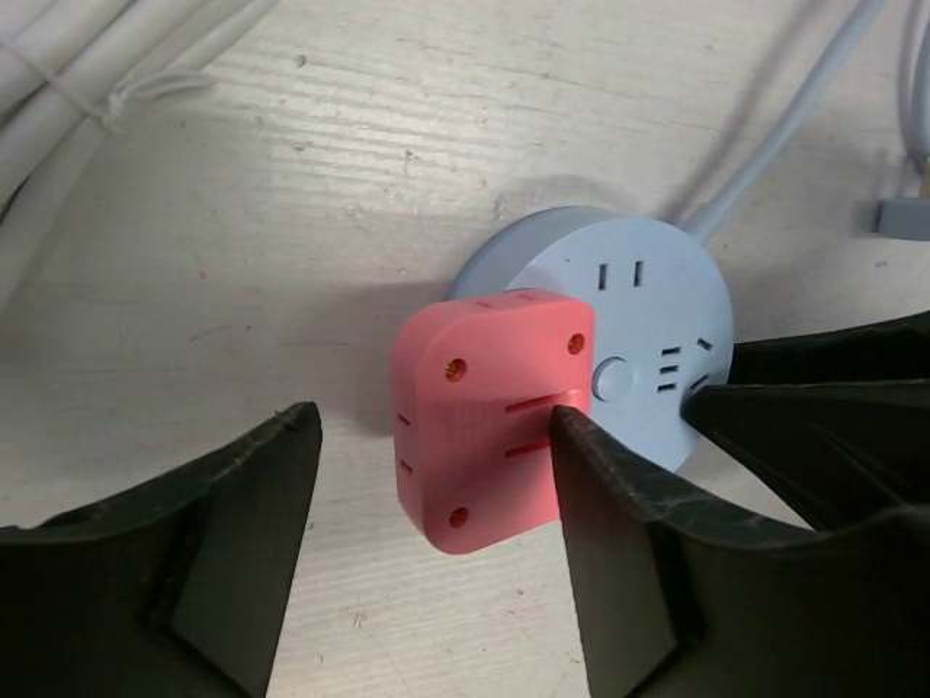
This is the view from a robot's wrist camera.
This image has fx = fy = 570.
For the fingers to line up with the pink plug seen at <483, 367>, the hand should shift 1.2cm right.
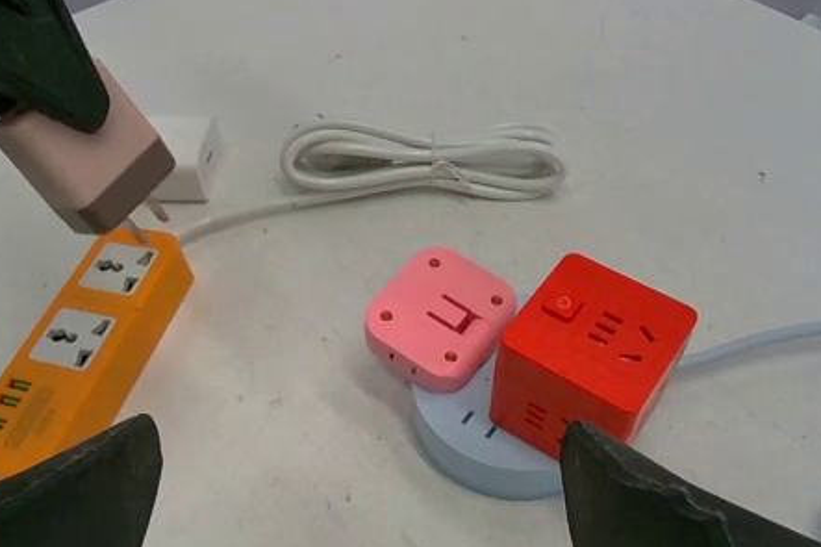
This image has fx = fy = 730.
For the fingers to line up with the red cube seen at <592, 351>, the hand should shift 8.3cm right.
